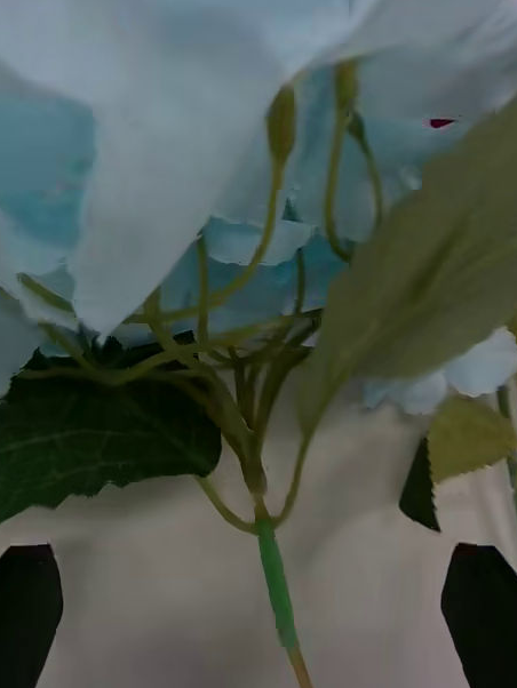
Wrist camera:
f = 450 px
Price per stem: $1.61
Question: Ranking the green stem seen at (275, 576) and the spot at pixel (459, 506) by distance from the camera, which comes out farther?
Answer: The spot at pixel (459, 506) is farther.

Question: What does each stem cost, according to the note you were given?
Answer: $1.61 per stem

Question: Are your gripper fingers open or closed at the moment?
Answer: They are open, with a wide gap between them.

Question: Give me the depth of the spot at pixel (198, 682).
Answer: Approximately 0.132 m.

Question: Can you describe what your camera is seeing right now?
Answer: I see the underside of what looks like an artificial plant, with pale blue and white petals above several thin branching stems. The stems join into one main stem with a bright green section, and there are broad leaves on both sides. Two dark gripper fingers show at the lower corners, against a plain pale background.

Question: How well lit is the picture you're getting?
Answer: It is rather dim, with muted colours and dark shadows.

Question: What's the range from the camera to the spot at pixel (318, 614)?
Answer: About 0.148 m from the camera.

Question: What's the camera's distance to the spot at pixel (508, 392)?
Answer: Estimated at 0.186 m.

